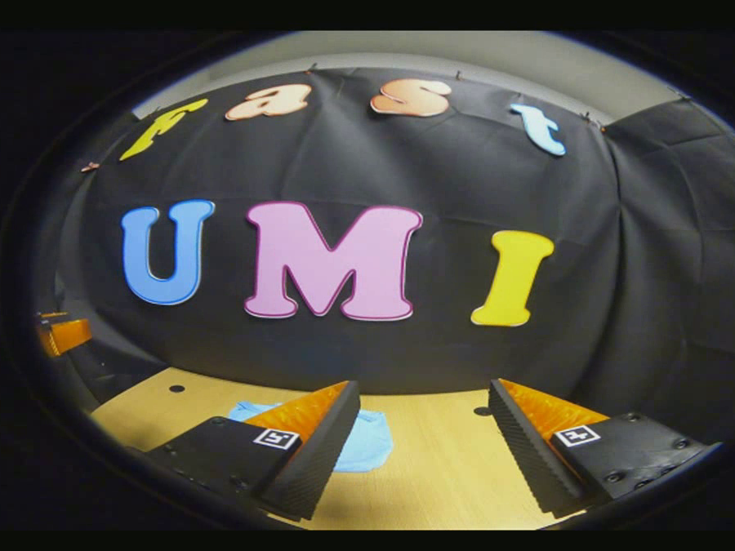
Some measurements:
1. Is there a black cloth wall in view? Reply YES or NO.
YES
